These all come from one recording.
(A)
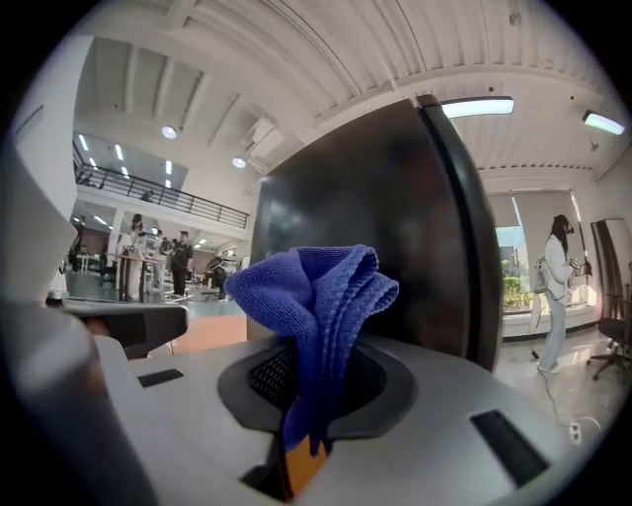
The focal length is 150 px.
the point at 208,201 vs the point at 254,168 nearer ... The point at 208,201.
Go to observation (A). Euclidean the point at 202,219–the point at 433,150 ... 700.4 cm.
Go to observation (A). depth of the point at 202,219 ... 500.5 cm.
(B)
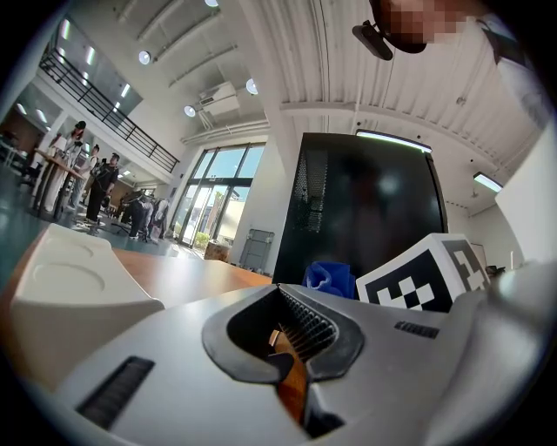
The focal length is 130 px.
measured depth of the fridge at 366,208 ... 22.9 cm.
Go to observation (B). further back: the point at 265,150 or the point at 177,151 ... The point at 177,151.
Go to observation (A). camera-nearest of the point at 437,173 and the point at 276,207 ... The point at 437,173.
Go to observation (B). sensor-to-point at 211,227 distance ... 418.3 cm.
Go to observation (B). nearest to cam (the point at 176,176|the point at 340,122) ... The point at 340,122.
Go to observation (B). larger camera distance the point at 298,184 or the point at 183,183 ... The point at 183,183.
